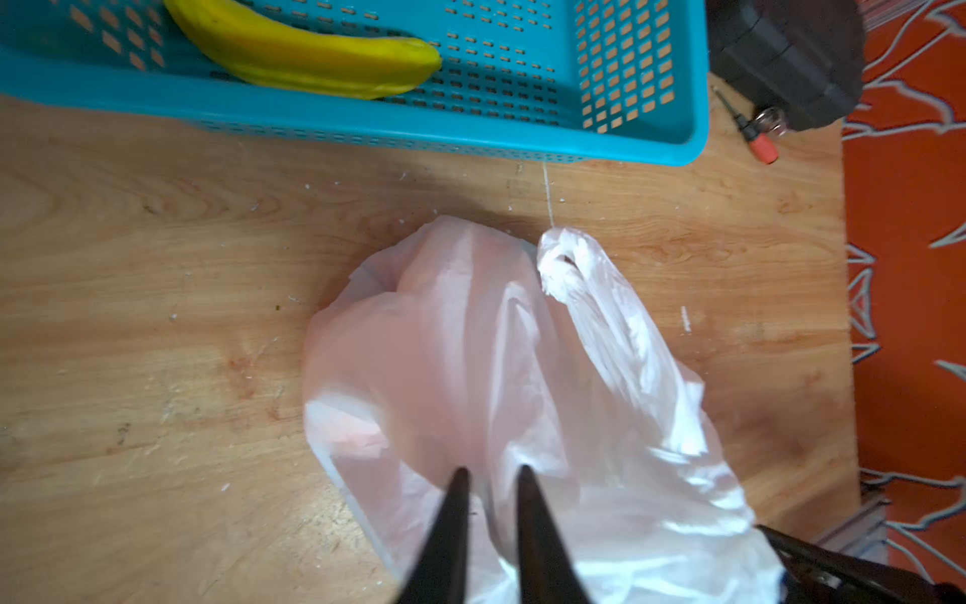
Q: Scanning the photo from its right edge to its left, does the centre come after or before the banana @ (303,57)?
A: Before
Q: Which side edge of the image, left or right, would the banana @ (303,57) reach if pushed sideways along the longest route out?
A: Right
